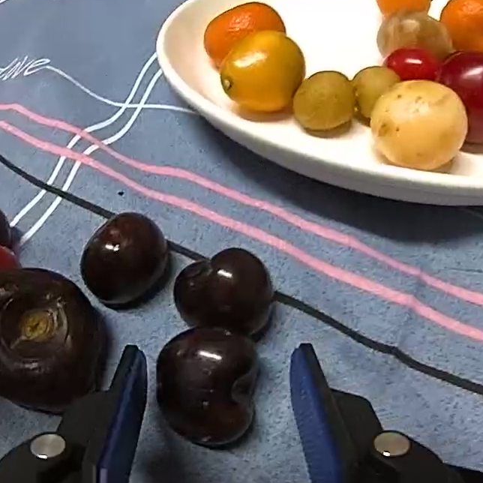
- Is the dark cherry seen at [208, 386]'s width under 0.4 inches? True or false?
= False.
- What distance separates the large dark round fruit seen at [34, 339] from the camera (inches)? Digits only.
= 5.1
